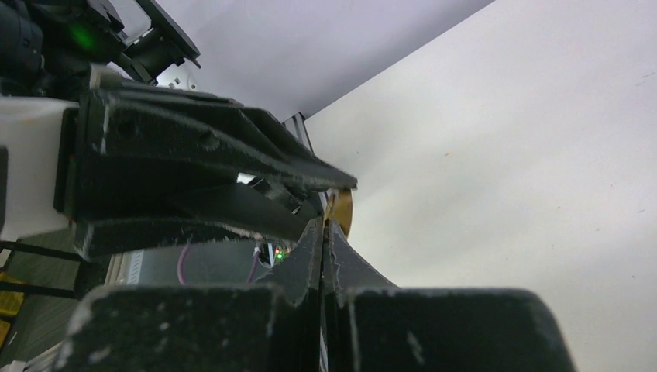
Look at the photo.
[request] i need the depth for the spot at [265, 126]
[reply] 20.6cm.
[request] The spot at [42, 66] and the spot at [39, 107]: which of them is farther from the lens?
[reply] The spot at [42, 66].
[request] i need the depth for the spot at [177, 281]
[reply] 65.4cm.
